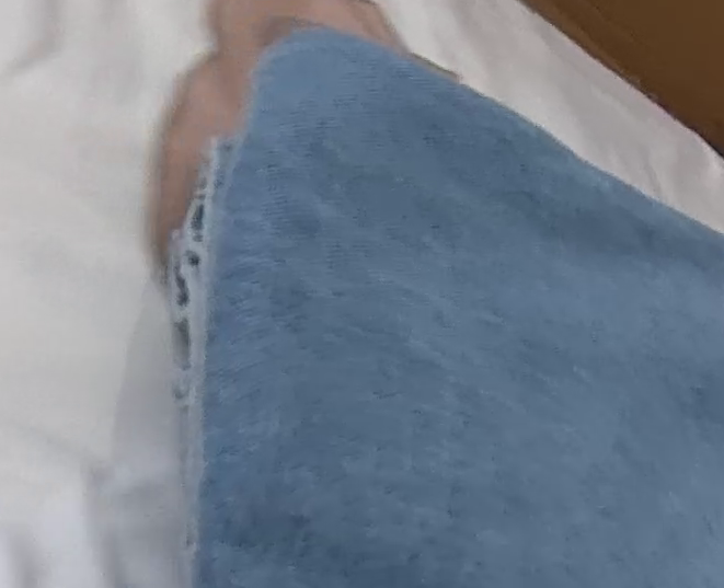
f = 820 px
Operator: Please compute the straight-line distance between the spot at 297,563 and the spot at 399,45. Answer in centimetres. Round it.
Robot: 22 centimeters.
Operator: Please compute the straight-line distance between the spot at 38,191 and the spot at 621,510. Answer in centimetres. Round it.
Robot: 16 centimeters.
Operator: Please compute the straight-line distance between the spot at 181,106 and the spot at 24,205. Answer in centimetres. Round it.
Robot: 6 centimeters.
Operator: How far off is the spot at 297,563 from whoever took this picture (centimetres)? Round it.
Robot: 12 centimeters.
